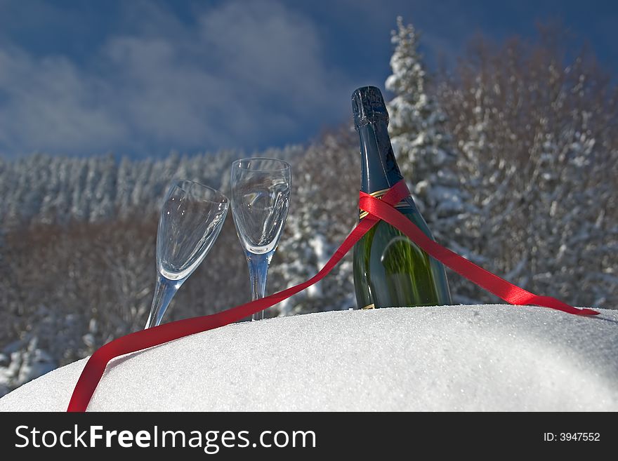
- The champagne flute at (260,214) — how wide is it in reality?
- 49 mm
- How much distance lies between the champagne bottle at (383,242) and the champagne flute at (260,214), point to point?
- 144 mm
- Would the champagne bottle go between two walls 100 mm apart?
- yes
